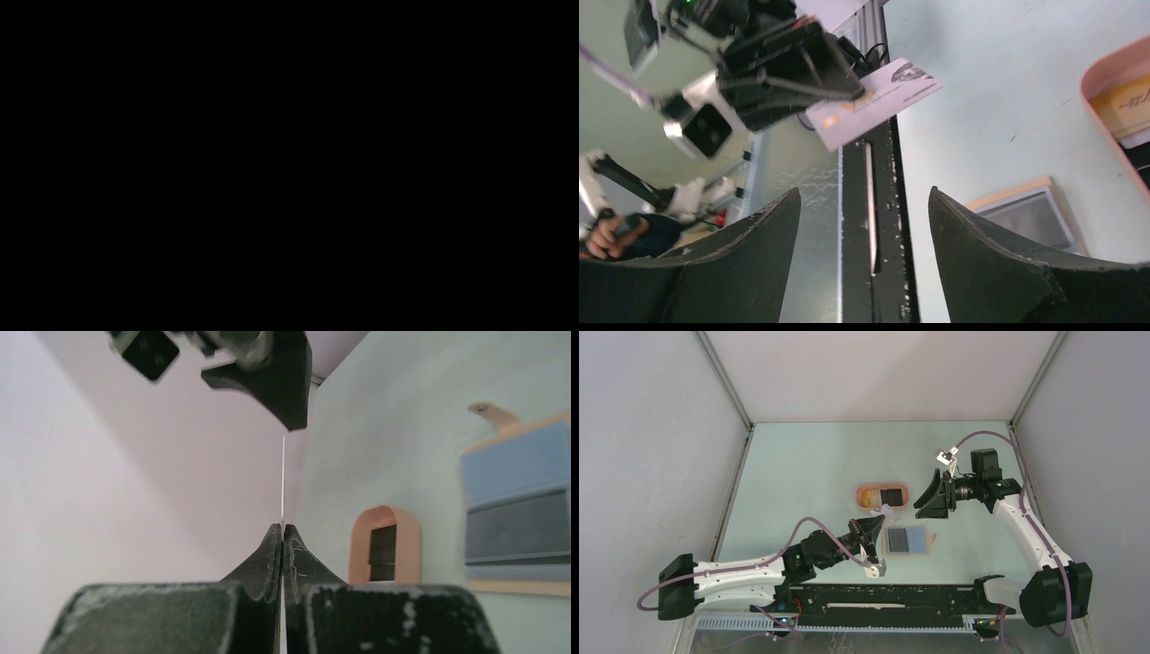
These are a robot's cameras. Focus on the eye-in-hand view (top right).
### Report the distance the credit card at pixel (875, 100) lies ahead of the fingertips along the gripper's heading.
Roughly 7.5 centimetres.

